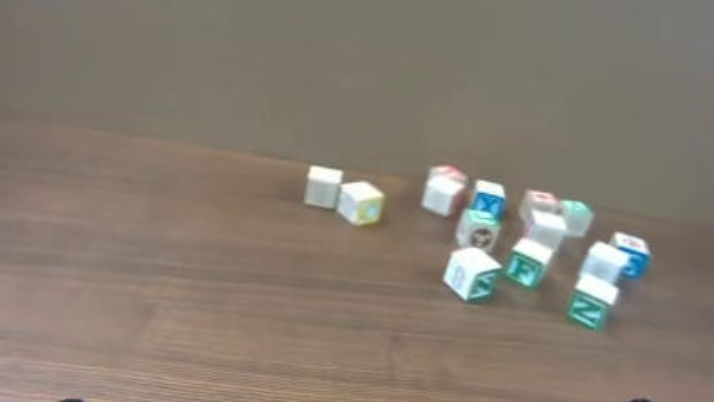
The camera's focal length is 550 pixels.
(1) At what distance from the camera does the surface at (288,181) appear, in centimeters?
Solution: 57.6 centimeters
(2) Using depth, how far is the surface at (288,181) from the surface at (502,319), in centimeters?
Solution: 26.5 centimeters
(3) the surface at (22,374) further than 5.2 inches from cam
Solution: yes
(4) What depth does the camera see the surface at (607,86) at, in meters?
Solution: 0.606 meters
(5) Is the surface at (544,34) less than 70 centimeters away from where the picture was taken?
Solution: yes
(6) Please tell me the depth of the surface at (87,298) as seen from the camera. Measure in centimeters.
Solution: 36.2 centimeters
